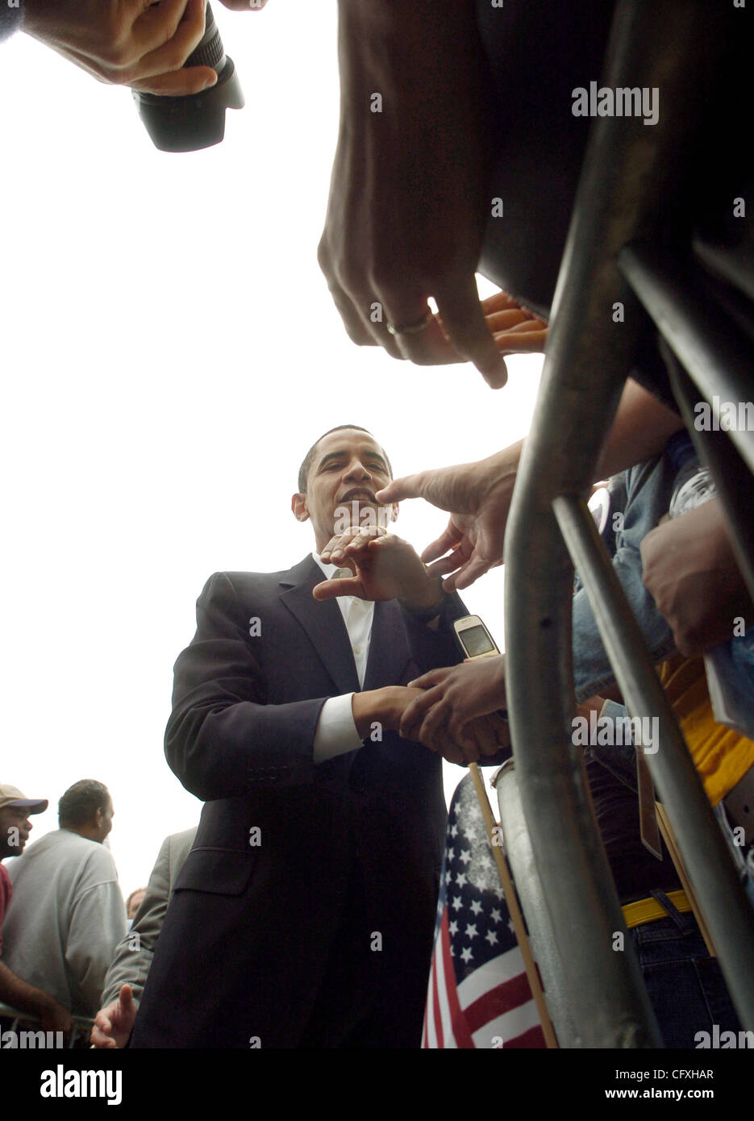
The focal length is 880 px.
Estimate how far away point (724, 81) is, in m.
0.487
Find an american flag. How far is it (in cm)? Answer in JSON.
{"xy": [475, 948], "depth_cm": 108.9}
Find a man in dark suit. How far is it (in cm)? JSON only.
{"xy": [310, 789], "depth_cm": 153.7}
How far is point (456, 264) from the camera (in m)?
0.645
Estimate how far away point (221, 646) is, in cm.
171.7
